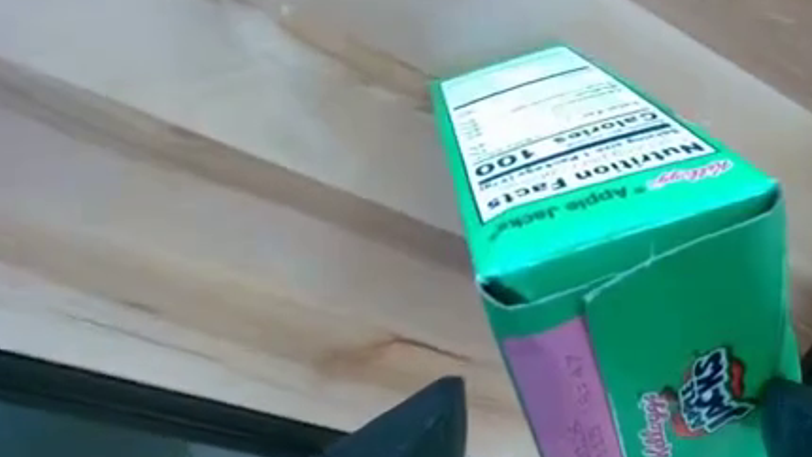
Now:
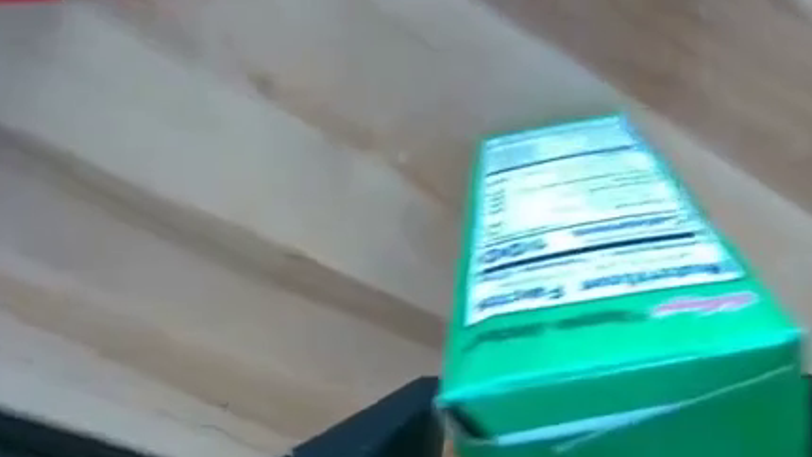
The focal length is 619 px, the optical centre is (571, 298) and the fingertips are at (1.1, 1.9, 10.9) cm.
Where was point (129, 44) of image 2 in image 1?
out of view
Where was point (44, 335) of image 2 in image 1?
out of view
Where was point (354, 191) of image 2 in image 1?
[237, 53]
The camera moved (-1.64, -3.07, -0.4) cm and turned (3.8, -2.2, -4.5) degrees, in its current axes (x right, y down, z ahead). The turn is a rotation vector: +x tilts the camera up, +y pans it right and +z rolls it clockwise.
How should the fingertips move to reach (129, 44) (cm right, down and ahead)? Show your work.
Match in image 1: out of view, so can't triangulate
Depth ≈ 15.1 cm
Right of the camera ≈ -11.0 cm
Down from the camera ≈ -6.3 cm
From the fingertips = (right, down, depth) - fingertips = (-11.0, -6.3, 15.1) - (1.1, 1.9, 10.9) = (-12.1, -8.2, 4.2) cm
Would closing now pinch that exact spot? no
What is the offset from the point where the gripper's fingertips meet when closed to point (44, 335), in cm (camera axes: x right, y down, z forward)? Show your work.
Match in image 1: out of view, so can't triangulate
Depth ≈ 18.6 cm
Right of the camera ≈ -16.1 cm
Down from the camera ≈ 1.1 cm
From the fingertips = (right, down, depth) - fingertips = (-16.1, 1.1, 18.6) - (1.1, 1.9, 10.9) = (-17.2, -0.8, 7.7) cm
Would closing now pinch that exact spot? no
